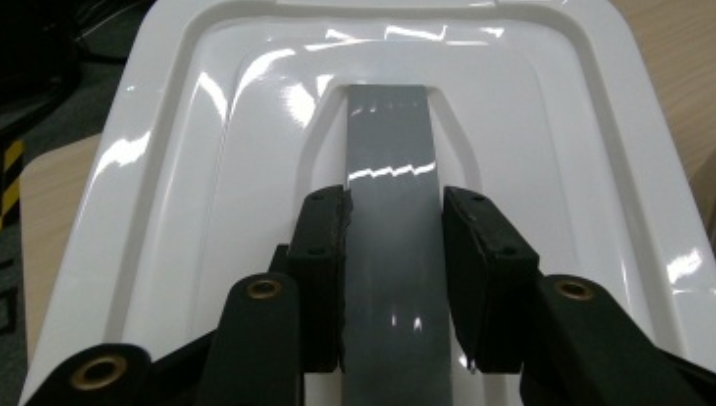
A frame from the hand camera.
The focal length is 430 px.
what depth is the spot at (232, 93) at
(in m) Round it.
About 0.12 meters.
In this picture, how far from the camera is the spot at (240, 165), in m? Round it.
About 0.11 meters.
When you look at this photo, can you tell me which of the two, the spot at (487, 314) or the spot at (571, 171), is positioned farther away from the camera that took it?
The spot at (571, 171).
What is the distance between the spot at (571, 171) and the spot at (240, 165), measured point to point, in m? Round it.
About 0.09 meters.
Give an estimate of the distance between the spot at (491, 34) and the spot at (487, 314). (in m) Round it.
About 0.11 meters.
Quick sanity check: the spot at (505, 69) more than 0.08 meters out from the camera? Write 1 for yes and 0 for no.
1
